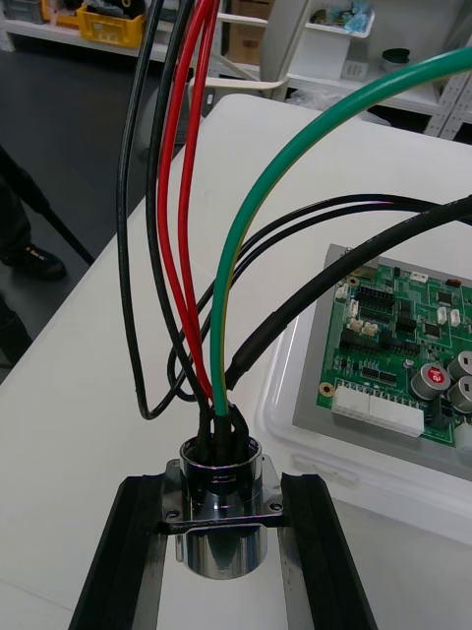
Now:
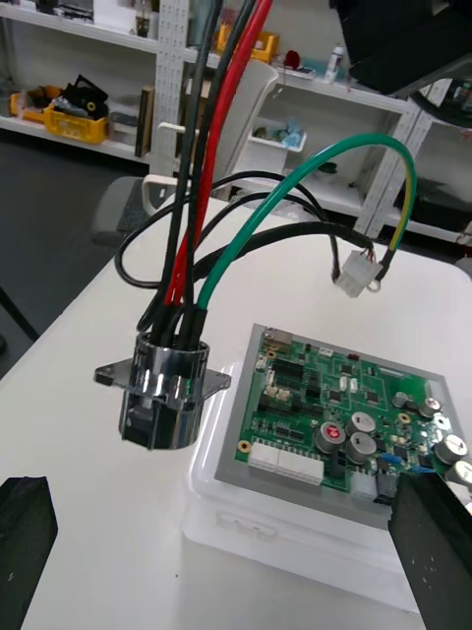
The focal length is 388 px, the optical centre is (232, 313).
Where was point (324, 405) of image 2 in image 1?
[418, 341]
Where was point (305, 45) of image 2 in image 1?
out of view
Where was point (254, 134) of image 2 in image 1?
[311, 20]
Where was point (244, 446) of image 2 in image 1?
[326, 389]
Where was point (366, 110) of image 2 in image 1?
out of view
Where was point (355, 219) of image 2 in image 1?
[429, 117]
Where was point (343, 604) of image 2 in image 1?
[424, 546]
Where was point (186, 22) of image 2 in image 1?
out of view
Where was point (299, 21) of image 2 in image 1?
out of view
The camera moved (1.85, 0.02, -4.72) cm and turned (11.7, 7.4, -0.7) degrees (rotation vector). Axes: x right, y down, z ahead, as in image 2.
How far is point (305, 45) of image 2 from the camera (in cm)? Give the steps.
In image 1: out of view, so can't triangulate
Estimated depth ≈ 251.7 cm
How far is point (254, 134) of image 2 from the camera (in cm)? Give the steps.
In image 1: (311, 20)
Lens distortion: too large to triangulate
Estimated depth ≈ 259.0 cm
